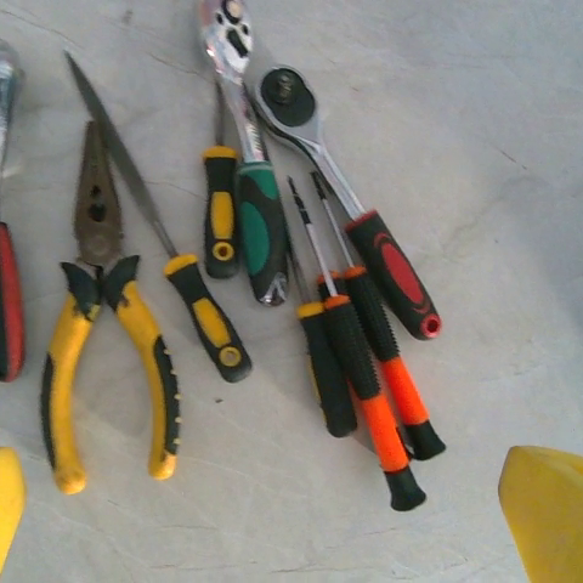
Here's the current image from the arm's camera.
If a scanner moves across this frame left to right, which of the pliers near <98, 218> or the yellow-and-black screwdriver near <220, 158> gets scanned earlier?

the pliers

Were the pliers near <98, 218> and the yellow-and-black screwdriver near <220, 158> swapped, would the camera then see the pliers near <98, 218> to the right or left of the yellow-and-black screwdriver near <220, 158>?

right

